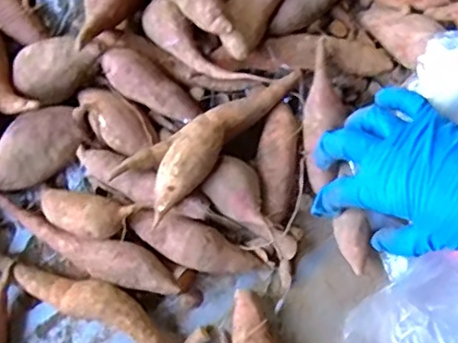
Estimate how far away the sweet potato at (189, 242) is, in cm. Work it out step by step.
Endpoints: (131, 215), (260, 268)
Real size: about 10.2 cm
Size in pixels = sqrt((260 - 131)^2 + (268 - 215)^2) = 139 px
Focal length: about 590 px
Depth = focal length * real size / size in pixels = 590 * 10.2 / 139 = 43.3 cm
